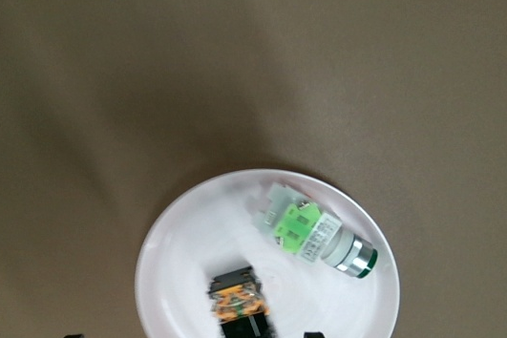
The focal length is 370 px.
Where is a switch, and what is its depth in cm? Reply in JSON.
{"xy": [242, 316], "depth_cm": 25.5}
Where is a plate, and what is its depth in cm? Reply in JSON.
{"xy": [179, 262], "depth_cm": 27.7}
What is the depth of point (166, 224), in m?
0.263
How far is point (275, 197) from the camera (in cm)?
24.2
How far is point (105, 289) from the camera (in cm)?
29.4
